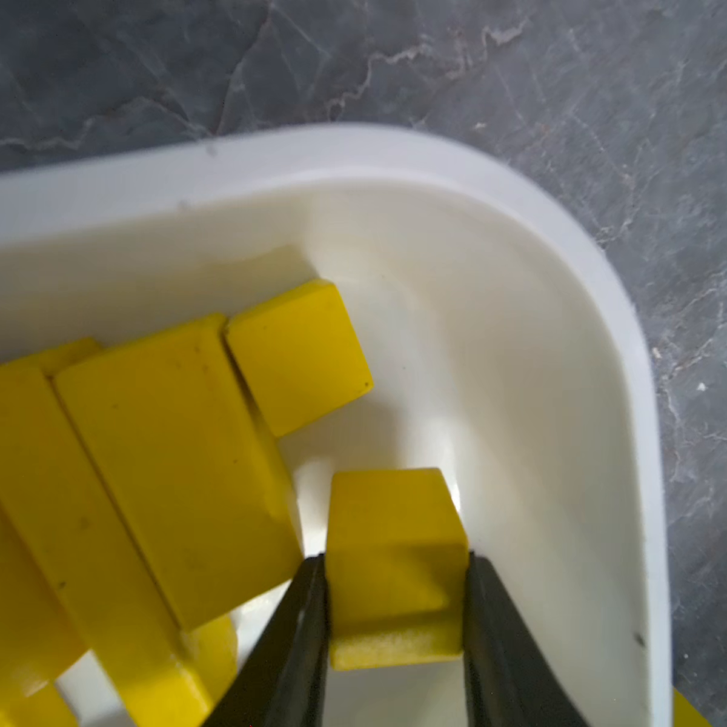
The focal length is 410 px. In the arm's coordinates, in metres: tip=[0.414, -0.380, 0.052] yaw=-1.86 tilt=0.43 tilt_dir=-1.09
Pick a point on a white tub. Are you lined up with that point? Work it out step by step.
White tub: at (649, 479)
Where the gripper would land: (393, 582)
Gap right in the image ≈ 0.036 m
Gap up in the image ≈ 0.034 m
Image right, in the arm's axes = (cos(yaw), sin(yaw)) = (cos(-1.86), sin(-1.86)) = (-0.285, -0.958)
Image up, in the arm's axes = (-sin(yaw), cos(yaw)) = (0.958, -0.285)
Move = gap right · image right + gap up · image up = 0.036 · (-0.285, -0.958) + 0.034 · (0.958, -0.285) = (0.022, -0.044) m
Goal = tip + move = (0.414, -0.380) + (0.022, -0.044) = (0.436, -0.424) m
Distance to move = √(0.022² + (-0.044)²) = 0.049 m
Lined up (within 0.02 m)? 0.049 ≥ 0.02, so no
